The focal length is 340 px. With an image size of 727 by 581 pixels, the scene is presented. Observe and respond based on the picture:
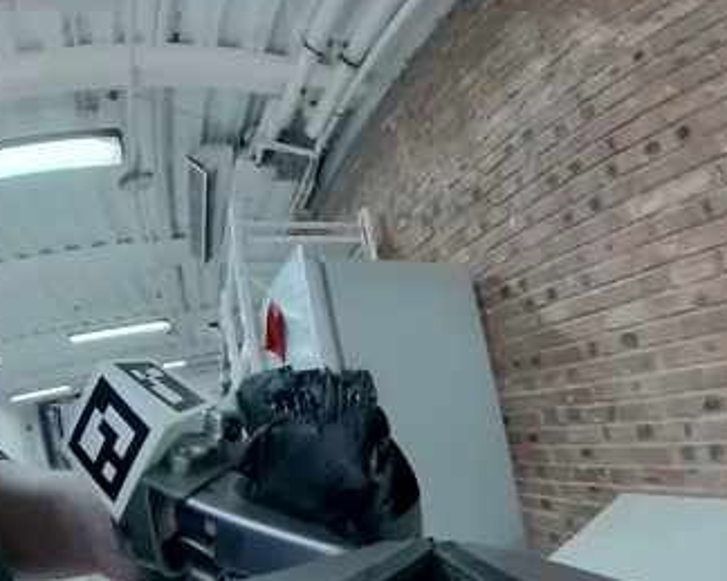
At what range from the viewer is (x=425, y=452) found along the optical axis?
0.777 m

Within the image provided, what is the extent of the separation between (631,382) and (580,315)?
0.723 ft

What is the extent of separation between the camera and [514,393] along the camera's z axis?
949 millimetres

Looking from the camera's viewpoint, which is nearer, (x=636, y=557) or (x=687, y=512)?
(x=636, y=557)

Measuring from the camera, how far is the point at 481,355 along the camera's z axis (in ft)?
3.238

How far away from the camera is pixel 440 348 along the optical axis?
0.913 m

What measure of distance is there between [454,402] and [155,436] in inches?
32.82

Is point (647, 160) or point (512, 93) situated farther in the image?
point (512, 93)

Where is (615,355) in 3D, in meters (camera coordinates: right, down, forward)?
(0.610, 0.136, 0.675)

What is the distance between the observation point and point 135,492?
149mm

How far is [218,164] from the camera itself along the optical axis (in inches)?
78.80

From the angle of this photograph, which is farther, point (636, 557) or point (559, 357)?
point (559, 357)

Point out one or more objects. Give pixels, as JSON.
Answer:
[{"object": "umbrella", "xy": [317, 447]}]

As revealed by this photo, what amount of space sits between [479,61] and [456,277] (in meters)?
0.791

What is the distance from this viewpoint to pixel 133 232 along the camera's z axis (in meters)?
2.704

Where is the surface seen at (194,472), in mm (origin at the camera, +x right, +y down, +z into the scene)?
(-100, 96, 170)

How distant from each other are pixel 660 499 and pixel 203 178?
8.185 ft

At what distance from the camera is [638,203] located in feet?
2.106
